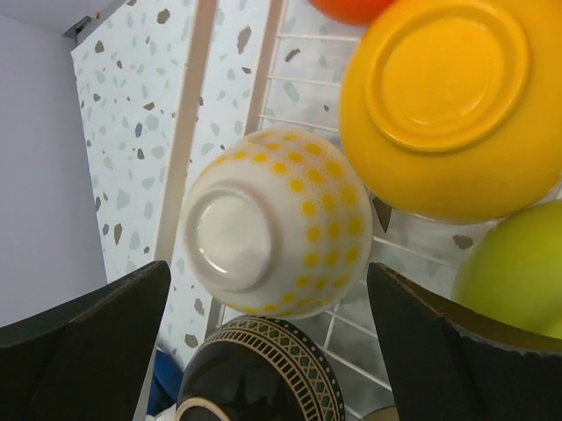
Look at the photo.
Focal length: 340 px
Where would you grab the lime green bowl seen at (510,276), its left or right side, to pull it out toward the nearest side edge of the image?
Options: left | right
-> right
Would a gripper entering from the right border of the photo reach the dish rack seen at (426,250) sooner than one entering from the left border?
Options: yes | no
-> yes
Would nudging the camera rightward bring the dish rack seen at (426,250) closer to the middle of the view?
Options: no | yes
-> yes
